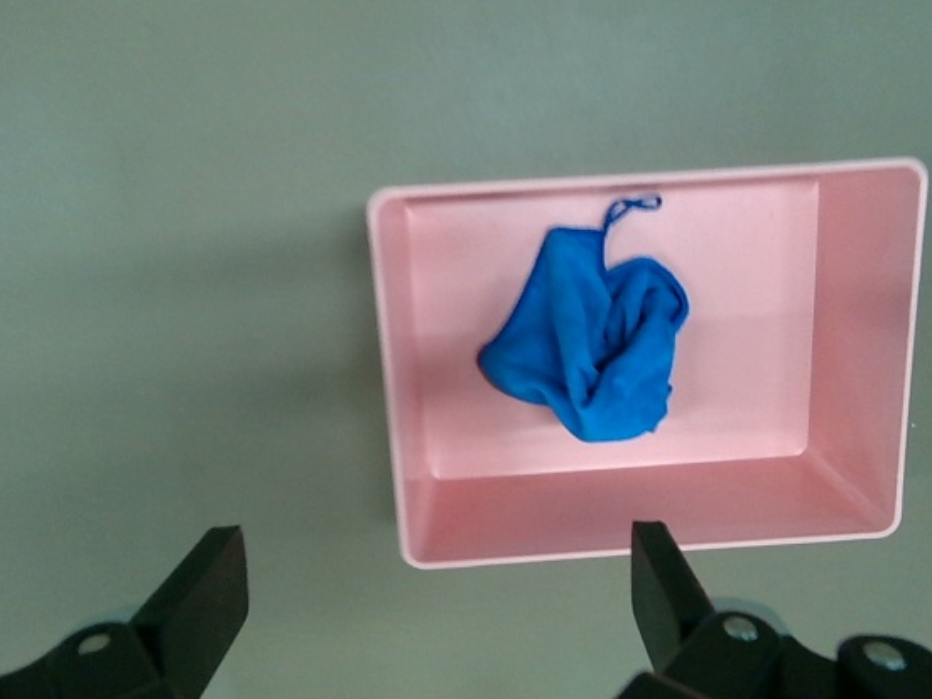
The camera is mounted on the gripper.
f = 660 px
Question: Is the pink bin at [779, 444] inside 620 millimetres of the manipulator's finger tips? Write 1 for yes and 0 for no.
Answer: 1

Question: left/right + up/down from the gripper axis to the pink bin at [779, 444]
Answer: right: 249 millimetres, down: 98 millimetres

